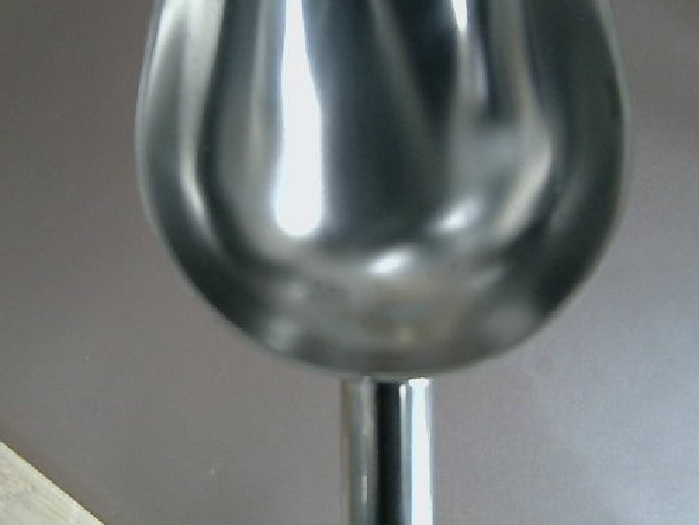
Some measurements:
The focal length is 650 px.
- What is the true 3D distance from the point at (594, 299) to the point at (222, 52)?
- The distance of the point at (594, 299) from the point at (222, 52) is about 301 millimeters.
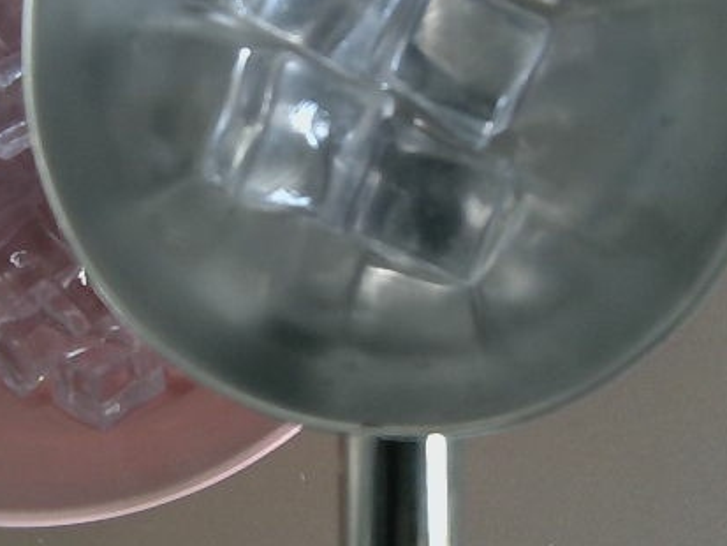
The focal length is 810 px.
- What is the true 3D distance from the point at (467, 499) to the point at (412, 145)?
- The distance of the point at (467, 499) from the point at (412, 145) is about 193 millimeters.
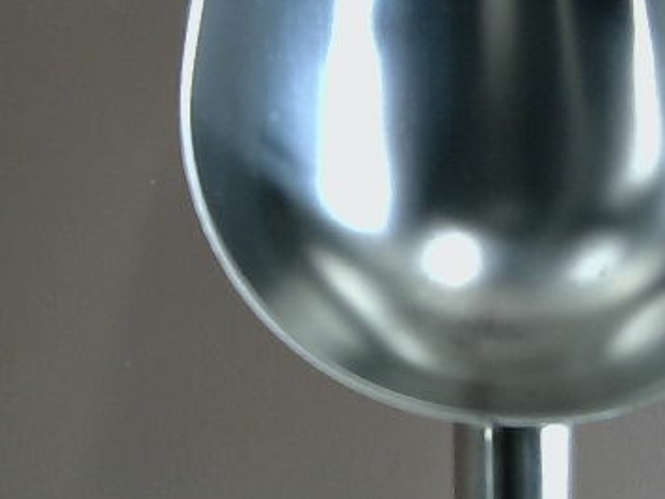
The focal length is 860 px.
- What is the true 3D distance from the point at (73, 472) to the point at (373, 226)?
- The distance of the point at (73, 472) from the point at (373, 226) is about 186 millimeters.
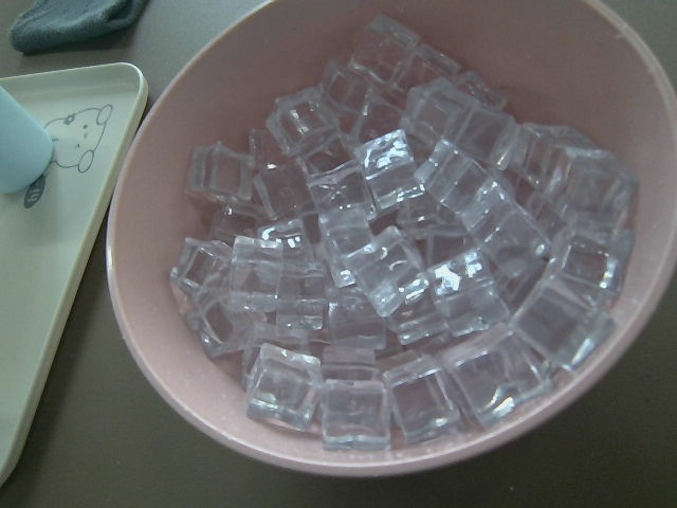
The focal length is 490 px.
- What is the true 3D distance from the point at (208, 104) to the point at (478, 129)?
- The distance of the point at (208, 104) from the point at (478, 129) is about 122 millimeters.
